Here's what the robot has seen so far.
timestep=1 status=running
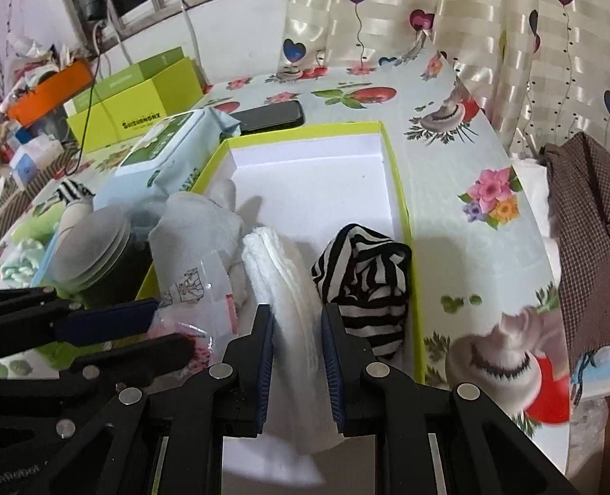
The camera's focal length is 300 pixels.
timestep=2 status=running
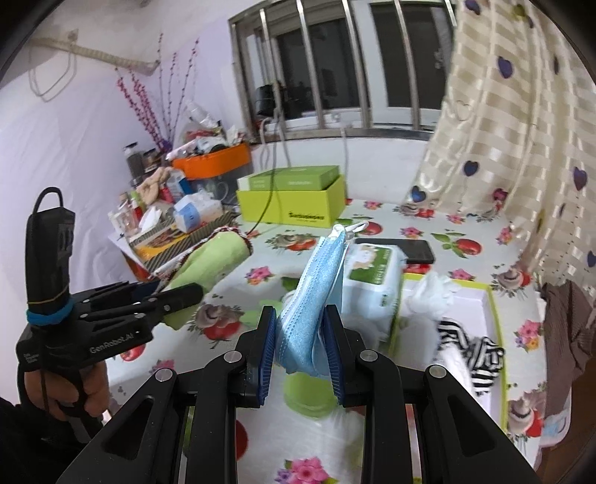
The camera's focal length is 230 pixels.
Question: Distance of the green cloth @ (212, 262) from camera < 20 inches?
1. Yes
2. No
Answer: 1. Yes

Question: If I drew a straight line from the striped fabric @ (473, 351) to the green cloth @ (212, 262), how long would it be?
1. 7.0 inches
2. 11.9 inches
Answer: 2. 11.9 inches

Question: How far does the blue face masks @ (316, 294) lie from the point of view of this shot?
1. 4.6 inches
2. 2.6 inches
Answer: 1. 4.6 inches

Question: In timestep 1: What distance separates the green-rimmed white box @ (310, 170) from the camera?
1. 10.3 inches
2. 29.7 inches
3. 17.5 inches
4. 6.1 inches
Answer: 1. 10.3 inches

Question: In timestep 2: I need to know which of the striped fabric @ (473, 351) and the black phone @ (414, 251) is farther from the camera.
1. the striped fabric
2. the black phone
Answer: 2. the black phone

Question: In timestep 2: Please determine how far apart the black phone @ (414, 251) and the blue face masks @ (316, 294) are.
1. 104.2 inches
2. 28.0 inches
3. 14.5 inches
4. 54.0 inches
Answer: 3. 14.5 inches

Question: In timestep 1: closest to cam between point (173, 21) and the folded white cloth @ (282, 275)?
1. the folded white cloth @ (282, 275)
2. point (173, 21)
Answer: 1. the folded white cloth @ (282, 275)

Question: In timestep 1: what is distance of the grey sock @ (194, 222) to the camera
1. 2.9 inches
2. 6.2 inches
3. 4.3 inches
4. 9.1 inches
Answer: 2. 6.2 inches

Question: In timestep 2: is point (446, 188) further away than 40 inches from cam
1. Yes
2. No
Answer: 2. No

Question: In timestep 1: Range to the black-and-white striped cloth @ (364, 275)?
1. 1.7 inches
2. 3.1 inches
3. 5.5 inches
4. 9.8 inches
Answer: 3. 5.5 inches

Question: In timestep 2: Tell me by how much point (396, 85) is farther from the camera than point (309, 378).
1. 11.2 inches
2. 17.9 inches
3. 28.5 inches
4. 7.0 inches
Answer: 1. 11.2 inches

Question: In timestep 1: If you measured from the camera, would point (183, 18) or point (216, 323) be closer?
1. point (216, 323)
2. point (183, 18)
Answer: 1. point (216, 323)

